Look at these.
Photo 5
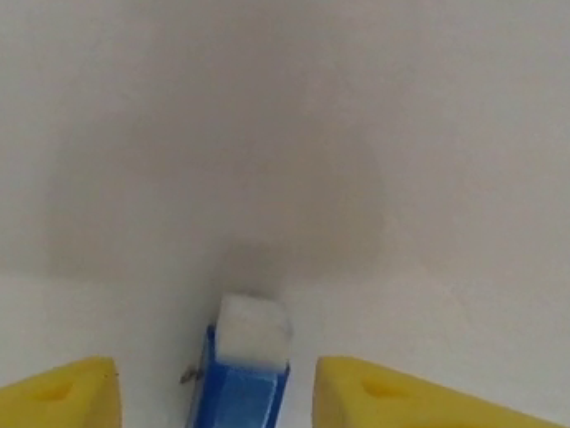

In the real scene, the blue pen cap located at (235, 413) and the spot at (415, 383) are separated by 1.3 inches, point to point.
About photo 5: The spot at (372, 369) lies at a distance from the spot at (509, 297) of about 1.5 inches.
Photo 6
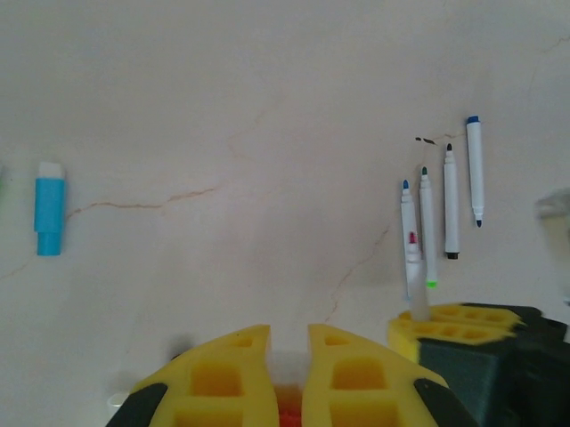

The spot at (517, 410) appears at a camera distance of 5.5 inches.
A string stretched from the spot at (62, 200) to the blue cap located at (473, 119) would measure 11.3 inches.
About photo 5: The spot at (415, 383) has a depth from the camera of 3.3 inches.
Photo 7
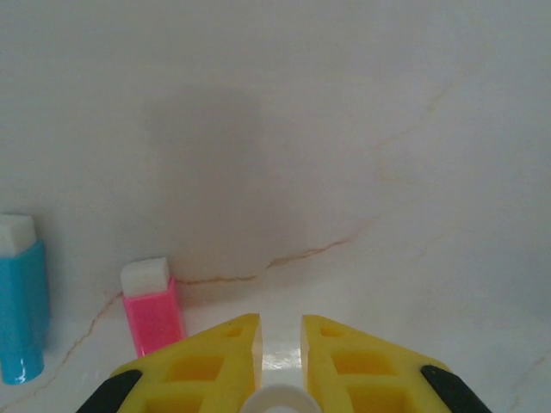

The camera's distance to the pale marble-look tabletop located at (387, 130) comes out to 4.0 inches.
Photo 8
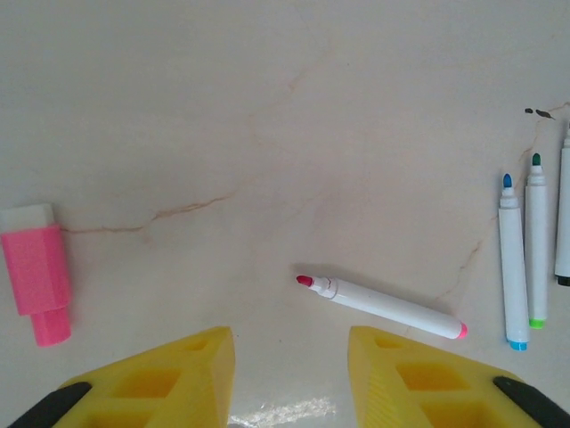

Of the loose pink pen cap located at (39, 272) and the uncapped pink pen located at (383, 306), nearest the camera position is the loose pink pen cap.
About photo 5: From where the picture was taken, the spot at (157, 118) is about 3.9 inches away.
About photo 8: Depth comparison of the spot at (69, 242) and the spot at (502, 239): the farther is the spot at (502, 239).
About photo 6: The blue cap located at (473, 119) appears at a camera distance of 10.9 inches.
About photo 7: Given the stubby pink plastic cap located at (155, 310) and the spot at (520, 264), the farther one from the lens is the spot at (520, 264).
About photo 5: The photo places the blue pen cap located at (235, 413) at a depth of 4.1 inches.
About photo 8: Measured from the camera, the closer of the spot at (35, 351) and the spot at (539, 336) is the spot at (35, 351).
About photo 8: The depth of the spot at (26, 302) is 3.9 inches.
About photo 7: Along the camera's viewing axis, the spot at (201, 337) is 3.0 inches out.
